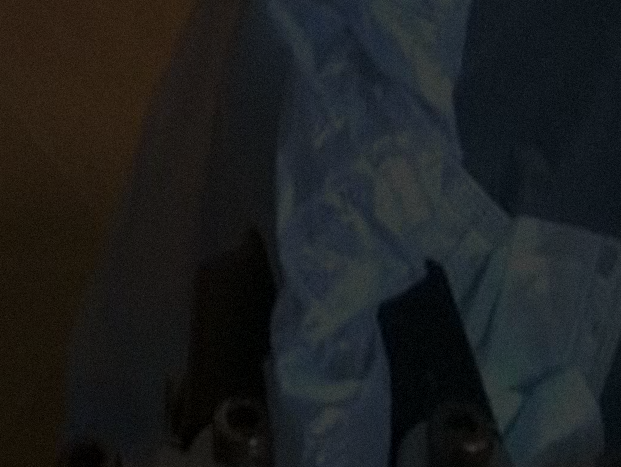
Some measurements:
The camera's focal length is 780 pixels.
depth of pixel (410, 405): 9.8 centimetres
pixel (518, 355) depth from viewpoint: 25.2 centimetres
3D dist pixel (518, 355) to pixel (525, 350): 0.3 centimetres
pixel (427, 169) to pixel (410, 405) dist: 2.4 centimetres
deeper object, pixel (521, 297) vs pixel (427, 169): pixel (521, 297)
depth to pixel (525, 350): 25.3 centimetres
